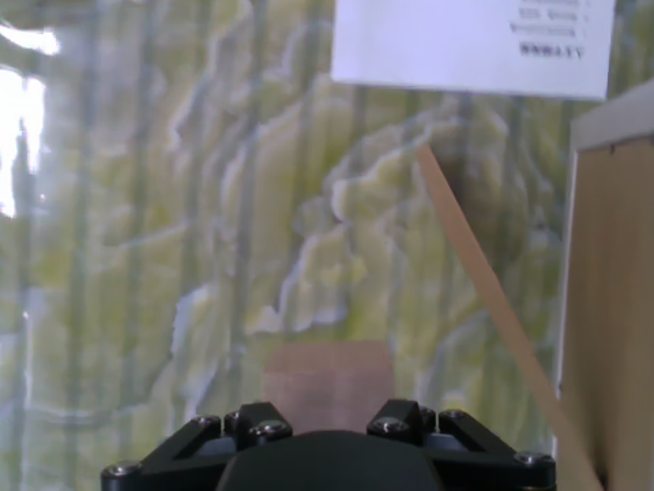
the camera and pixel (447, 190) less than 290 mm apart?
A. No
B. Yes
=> A.
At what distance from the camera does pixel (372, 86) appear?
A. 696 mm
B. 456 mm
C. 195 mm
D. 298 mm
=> B.
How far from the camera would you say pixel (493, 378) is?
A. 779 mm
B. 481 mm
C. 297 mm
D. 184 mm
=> B.
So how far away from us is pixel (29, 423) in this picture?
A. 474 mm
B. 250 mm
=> A.
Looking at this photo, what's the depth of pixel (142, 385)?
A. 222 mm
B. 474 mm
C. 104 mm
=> B.
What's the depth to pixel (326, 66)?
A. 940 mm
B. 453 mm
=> B.
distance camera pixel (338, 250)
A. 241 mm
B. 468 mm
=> B.
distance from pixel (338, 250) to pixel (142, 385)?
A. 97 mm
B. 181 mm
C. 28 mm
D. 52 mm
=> B.
